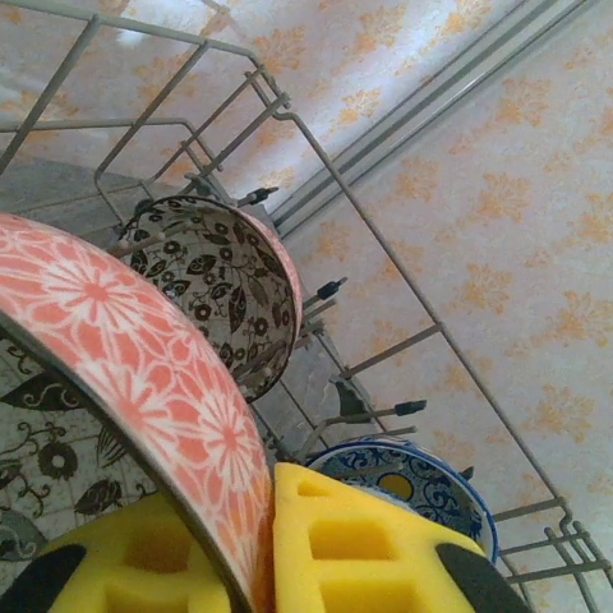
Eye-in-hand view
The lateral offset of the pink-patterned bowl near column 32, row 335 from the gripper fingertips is 2.5cm left.
